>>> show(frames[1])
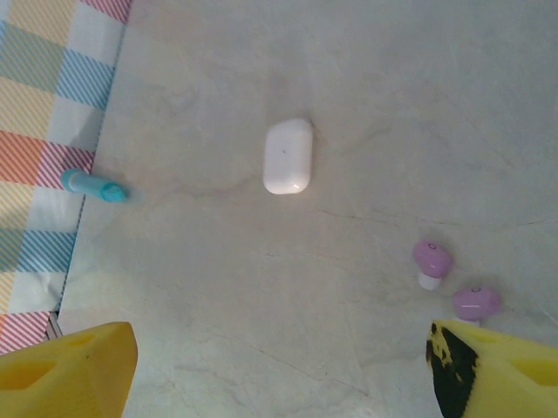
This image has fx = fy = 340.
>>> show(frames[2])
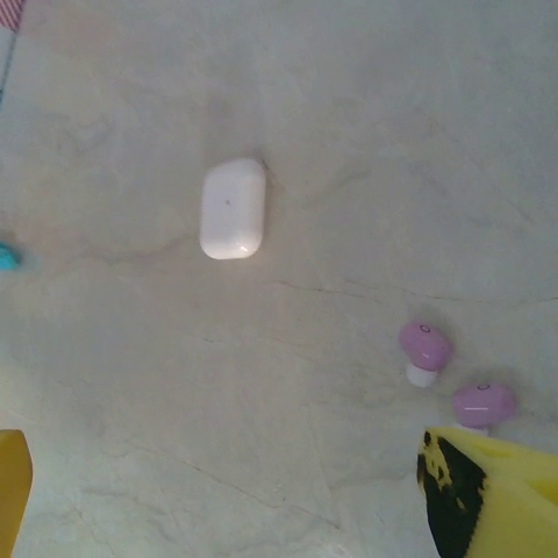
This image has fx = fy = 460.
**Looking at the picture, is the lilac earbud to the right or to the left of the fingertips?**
Right

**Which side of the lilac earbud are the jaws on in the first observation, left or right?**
Left

